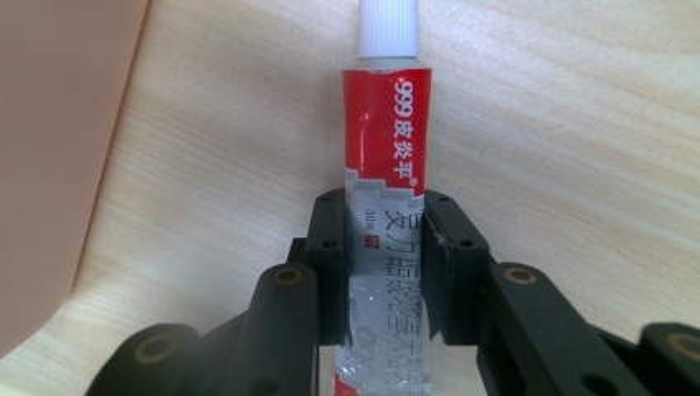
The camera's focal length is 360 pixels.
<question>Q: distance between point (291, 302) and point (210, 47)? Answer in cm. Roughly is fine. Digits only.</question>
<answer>7</answer>
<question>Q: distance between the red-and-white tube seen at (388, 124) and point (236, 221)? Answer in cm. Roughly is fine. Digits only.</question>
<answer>6</answer>
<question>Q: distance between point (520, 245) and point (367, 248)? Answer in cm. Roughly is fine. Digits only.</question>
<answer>5</answer>
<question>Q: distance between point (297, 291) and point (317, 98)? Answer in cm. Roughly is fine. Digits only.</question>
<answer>6</answer>
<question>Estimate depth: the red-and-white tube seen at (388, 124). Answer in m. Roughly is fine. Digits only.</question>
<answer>0.08</answer>
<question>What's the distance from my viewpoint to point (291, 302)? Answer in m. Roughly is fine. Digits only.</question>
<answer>0.06</answer>
